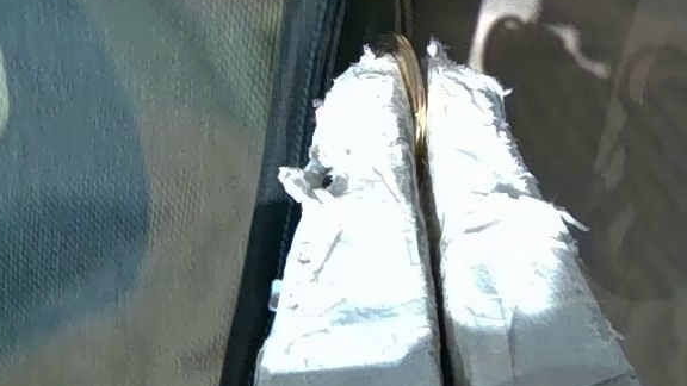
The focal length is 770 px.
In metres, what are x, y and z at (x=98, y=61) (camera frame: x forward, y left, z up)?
(0.142, 0.046, 0.024)

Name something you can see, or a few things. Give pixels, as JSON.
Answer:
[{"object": "thin metal ring", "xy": [410, 66]}]

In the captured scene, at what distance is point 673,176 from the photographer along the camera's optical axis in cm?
29.6

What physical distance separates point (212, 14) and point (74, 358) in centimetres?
7.7

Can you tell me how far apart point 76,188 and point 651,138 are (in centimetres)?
22.4

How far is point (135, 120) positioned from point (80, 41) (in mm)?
18

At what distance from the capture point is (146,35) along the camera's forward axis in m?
0.139

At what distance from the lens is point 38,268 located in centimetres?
15.6

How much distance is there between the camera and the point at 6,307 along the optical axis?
160 mm

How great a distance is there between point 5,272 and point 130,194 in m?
0.033

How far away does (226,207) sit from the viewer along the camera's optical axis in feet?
0.484

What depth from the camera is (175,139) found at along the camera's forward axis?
144 millimetres

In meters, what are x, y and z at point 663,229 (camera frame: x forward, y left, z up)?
(0.302, -0.125, -0.014)

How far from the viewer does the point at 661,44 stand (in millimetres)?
285

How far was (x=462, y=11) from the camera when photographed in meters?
0.294
